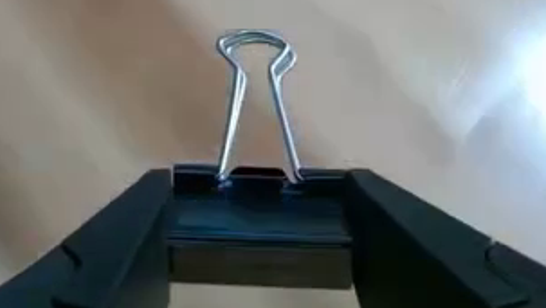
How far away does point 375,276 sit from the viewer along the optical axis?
0.091 m

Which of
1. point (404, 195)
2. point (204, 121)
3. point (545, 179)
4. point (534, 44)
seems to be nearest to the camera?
point (404, 195)

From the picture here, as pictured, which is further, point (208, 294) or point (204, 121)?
point (204, 121)

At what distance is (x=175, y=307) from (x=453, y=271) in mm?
83

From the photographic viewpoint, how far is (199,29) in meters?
0.178

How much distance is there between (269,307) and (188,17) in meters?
0.090

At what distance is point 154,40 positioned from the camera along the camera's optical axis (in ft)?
0.562

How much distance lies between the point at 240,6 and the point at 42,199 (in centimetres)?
8.8

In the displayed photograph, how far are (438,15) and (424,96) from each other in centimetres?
3.8

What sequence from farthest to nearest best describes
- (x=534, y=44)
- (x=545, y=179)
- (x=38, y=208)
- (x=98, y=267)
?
(x=534, y=44) → (x=545, y=179) → (x=38, y=208) → (x=98, y=267)

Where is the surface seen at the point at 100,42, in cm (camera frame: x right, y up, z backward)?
(-5.1, 3.3, -16.5)

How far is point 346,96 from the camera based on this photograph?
0.184 metres

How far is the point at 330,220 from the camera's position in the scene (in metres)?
0.100

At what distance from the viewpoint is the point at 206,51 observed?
0.175m

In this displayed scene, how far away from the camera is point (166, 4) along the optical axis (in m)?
0.179

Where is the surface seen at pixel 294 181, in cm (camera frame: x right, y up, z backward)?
(0.3, -0.5, -10.5)

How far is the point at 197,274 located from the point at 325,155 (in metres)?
0.082

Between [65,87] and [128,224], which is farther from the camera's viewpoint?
[65,87]

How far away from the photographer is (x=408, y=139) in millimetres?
182

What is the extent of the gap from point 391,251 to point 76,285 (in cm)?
4.4

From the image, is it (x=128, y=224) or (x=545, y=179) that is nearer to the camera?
(x=128, y=224)

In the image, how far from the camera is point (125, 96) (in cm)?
16.1

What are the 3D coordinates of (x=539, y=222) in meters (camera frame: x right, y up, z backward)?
(0.077, -0.019, -0.184)
